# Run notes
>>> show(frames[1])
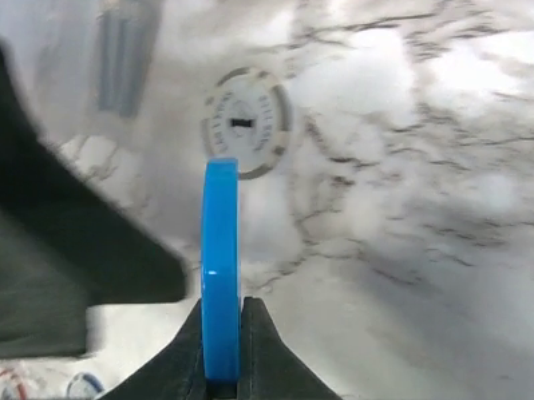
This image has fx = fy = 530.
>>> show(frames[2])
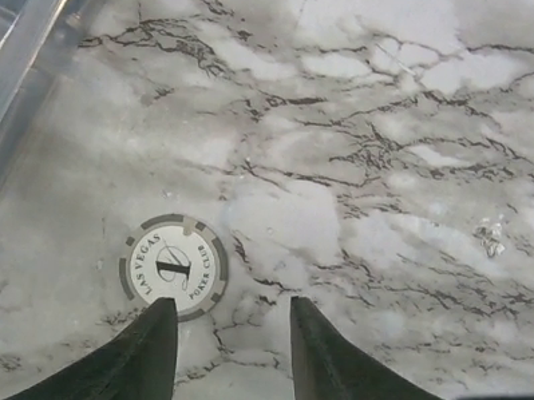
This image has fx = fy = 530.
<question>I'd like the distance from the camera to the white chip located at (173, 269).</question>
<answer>It's roughly 19.3 centimeters from the lens.</answer>
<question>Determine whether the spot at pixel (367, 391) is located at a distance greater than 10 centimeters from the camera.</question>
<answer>no</answer>
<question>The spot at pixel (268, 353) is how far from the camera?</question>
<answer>Close to 19.2 centimeters.</answer>
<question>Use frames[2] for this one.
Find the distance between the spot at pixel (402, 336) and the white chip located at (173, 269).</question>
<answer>Looks like 8.8 centimeters.</answer>
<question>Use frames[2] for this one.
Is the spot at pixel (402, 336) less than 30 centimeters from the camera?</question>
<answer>yes</answer>
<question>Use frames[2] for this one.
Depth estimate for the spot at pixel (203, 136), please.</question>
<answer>I'd estimate 19.4 centimeters.</answer>
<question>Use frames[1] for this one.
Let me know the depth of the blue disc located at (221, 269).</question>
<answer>8.7 centimeters or so.</answer>
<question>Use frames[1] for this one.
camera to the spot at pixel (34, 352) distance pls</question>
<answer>Depth: 9.7 centimeters.</answer>
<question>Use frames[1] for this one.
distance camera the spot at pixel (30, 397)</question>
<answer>31.8 centimeters, roughly.</answer>
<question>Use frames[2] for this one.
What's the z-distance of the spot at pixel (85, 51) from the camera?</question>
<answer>I'd say 19.6 centimeters.</answer>
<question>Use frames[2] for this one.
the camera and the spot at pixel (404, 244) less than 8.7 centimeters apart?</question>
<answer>no</answer>
